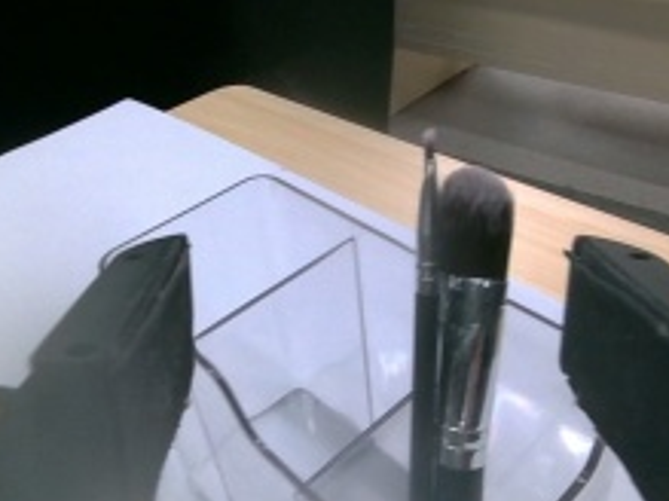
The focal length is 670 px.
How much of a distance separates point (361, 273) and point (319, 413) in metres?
0.07

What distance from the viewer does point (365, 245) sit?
18.2 centimetres

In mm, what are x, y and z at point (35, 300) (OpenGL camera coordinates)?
(-151, -25, -331)

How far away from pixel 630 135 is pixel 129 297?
1.74 metres

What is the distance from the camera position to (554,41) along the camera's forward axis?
1370 mm

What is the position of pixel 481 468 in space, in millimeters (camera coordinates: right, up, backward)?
(34, -51, -157)

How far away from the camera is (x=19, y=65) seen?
749mm

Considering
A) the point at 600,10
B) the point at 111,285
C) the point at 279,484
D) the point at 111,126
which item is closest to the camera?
the point at 111,285

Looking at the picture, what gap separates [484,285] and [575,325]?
51 millimetres

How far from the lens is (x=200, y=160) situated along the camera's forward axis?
0.43 m

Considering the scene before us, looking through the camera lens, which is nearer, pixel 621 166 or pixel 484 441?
pixel 484 441

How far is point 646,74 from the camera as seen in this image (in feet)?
4.19

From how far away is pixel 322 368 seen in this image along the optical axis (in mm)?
203

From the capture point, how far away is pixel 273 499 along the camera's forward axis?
155 millimetres

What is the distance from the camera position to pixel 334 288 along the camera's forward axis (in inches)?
7.38

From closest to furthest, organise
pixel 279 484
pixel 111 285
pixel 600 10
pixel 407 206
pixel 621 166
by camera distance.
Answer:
pixel 111 285 < pixel 279 484 < pixel 407 206 < pixel 600 10 < pixel 621 166

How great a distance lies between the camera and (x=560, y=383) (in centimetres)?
14.5

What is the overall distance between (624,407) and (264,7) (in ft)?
3.29

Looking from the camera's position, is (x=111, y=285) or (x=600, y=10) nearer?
(x=111, y=285)

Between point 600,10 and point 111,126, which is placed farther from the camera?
point 600,10

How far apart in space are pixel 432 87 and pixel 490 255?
73.39 inches

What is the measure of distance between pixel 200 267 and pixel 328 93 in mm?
1020

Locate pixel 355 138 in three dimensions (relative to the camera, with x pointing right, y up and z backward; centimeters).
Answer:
(1.5, 8.0, -47.9)
